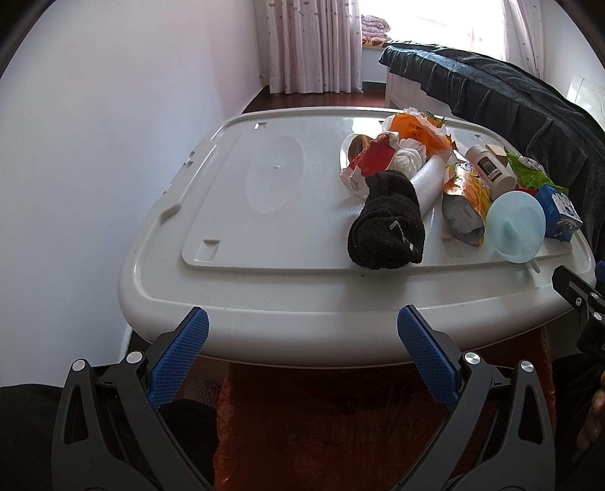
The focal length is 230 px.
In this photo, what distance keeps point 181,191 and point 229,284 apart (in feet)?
0.524

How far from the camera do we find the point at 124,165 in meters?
0.409

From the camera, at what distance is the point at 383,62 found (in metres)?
1.043

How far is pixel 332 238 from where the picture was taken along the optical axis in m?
0.201

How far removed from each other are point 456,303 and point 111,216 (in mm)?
604

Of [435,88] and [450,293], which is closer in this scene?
[450,293]

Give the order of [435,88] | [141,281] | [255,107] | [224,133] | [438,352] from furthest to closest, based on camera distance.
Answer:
[255,107], [435,88], [224,133], [141,281], [438,352]

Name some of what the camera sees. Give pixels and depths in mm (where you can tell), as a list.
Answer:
- red carton (373,159): 212 mm
- black sock (385,226): 140 mm
- orange snack bag (465,196): 158 mm
- white plastic lid (242,211): 231 mm
- pale blue cup (516,226)
- white wall (94,150)

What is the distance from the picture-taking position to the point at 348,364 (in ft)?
0.463

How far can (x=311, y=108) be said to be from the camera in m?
0.409

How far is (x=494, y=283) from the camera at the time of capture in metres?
0.155

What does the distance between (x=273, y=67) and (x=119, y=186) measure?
1.750 metres

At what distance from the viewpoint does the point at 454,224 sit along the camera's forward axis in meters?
0.180

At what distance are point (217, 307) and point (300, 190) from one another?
151 mm

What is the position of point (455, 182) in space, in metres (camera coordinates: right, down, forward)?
(0.138, -0.058, 0.174)

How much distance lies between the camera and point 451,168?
0.653 ft

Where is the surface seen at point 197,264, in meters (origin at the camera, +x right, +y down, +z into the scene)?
(-0.093, 0.017, 0.188)

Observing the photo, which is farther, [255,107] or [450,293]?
[255,107]
